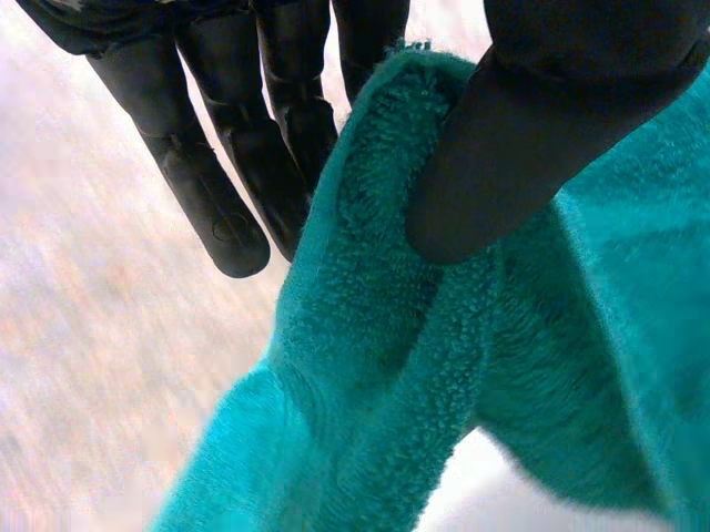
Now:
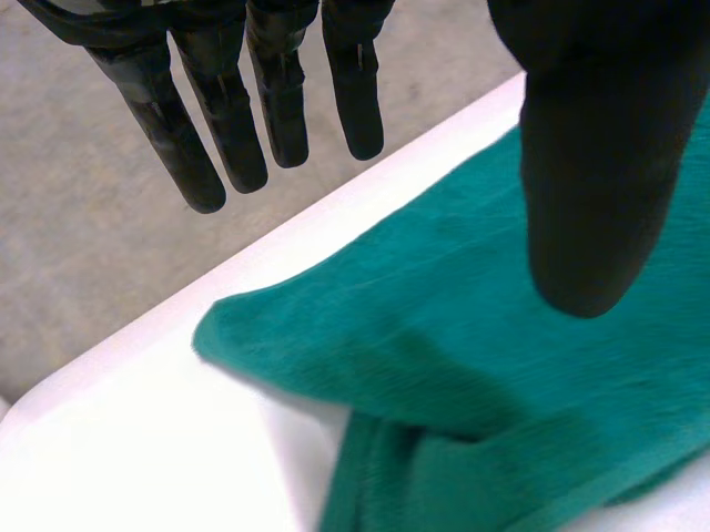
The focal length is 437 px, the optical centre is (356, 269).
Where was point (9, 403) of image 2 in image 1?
out of view
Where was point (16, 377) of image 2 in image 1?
out of view
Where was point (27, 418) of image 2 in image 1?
out of view
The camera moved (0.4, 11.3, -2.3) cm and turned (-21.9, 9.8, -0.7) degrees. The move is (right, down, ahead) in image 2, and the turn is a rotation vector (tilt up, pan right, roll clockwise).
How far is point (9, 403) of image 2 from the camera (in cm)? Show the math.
In image 1: out of view, so can't triangulate
Depth ≈ 61.4 cm
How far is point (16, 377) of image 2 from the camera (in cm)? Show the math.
In image 1: out of view, so can't triangulate
Depth ≈ 61.4 cm
